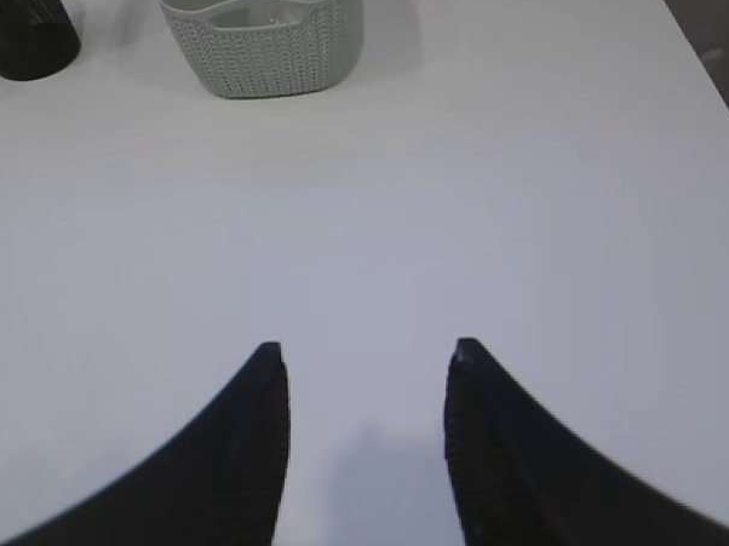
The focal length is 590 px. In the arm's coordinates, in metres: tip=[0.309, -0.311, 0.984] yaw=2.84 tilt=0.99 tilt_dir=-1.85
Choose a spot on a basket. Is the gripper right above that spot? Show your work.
Basket: pixel (264, 56)
Spot straight below the gripper: (369, 511)
Error right in the image ≈ -0.076 m
Error up in the image ≈ 0.322 m
Image right, in the arm's axes = (cos(yaw), sin(yaw)) = (cos(2.84), sin(2.84)) = (-0.955, 0.297)
Image up, in the arm's axes = (-sin(yaw), cos(yaw)) = (-0.297, -0.955)
Move = error right · image right + error up · image up = -0.076 · (-0.955, 0.297) + 0.322 · (-0.297, -0.955) = (-0.023, -0.330) m
Goal = tip + move = (0.309, -0.311) + (-0.023, -0.330) = (0.286, -0.641) m
Length of the move = √((-0.023)² + (-0.330)²) = 0.331 m
Lined up (within 0.02 m)? 0.331 ≥ 0.02, so no
